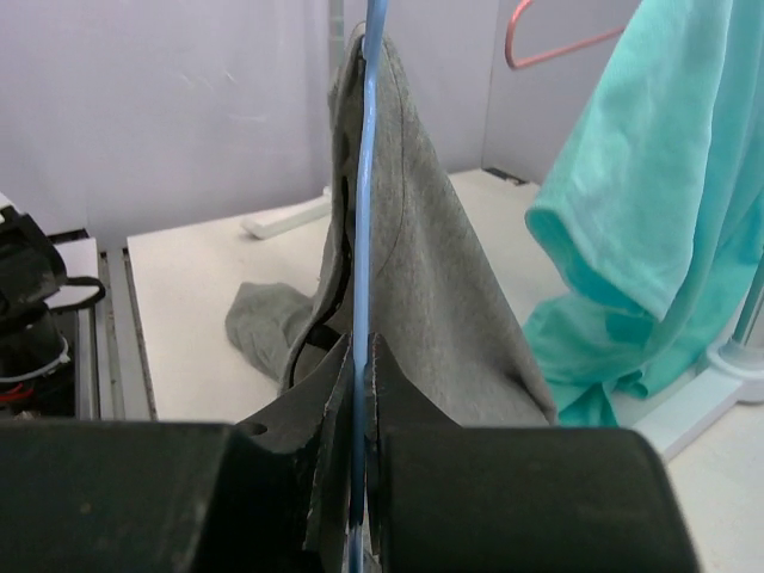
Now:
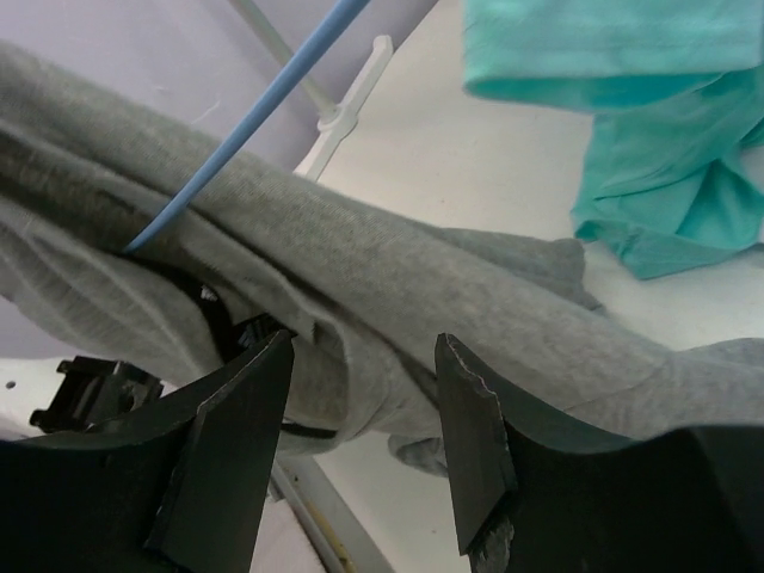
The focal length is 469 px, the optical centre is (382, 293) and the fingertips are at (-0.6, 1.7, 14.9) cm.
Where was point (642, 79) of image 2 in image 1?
[604, 284]
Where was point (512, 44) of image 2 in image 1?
[572, 205]
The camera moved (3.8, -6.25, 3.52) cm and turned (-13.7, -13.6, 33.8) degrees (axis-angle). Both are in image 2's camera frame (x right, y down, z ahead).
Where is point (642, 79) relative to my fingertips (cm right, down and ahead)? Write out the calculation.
Match in image 1: (604, 284)
Lens distortion: small
Without the rotation = (604, 284) rotated by (13.7, 13.6, -33.8) degrees = (686, -26)
Disparity in y = -26 − 79 = -105 px
Pixels from centre = -26 − 293 = -319 px
Depth = (focal length × move down − pixels from centre × move ahead) ÷ disparity = (469 × (-6.25) − (-319) × 3.52) ÷ (-105) = (-2931.25 − (-1122.88)) ÷ (-105) = -1808.37 ÷ (-105) = 17.2 cm
Right of the camera ≈ 9.7 cm
Down from the camera ≈ -8.0 cm
Offset = (right, down, depth) − fingertips = (9.7, -8.0, 17.2) − (-0.6, 1.7, 14.9) = (10.3, -9.7, 2.3) cm
Between the fingers? no
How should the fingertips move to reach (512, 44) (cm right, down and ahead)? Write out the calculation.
Match in image 1: (572, 205)
Lens distortion: small
Without the rotation = (572, 205) rotated by (13.7, 13.6, -33.8) degrees = (599, -88)
Disparity in y = -88 − 44 = -132 px
Pixels from centre = -88 − 293 = -381 px
Depth = (focal length × move down − pixels from centre × move ahead) ÷ disparity = (469 × (-6.25) − (-381) × 3.52) ÷ (-132) = (-2931.25 − (-1341.12)) ÷ (-132) = -1590.13 ÷ (-132) = 12.0 cm
Right of the camera = (x − centre x) × depth ÷ focal length = (512 − 382) × 12.0 ÷ 469 = 3.3 cm
Down from the camera = (y − centre y) × depth ÷ focal length = (44 − 293) × 12.0 ÷ 469 = -6.4 cm
Offset = (right, down, depth) − fingertips = (3.3, -6.4, 12.0) − (-0.6, 1.7, 14.9) = (3.9, -8.1, -2.9) cm
Between the fingers? no
